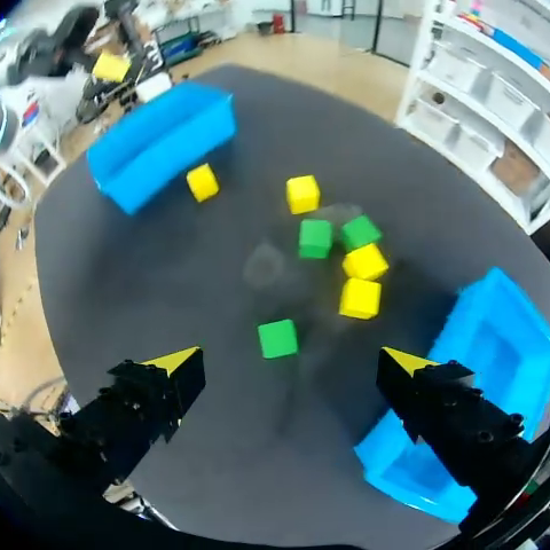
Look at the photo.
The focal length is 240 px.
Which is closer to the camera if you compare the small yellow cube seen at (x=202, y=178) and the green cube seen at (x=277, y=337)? green cube
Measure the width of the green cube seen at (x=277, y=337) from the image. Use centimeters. 3.2
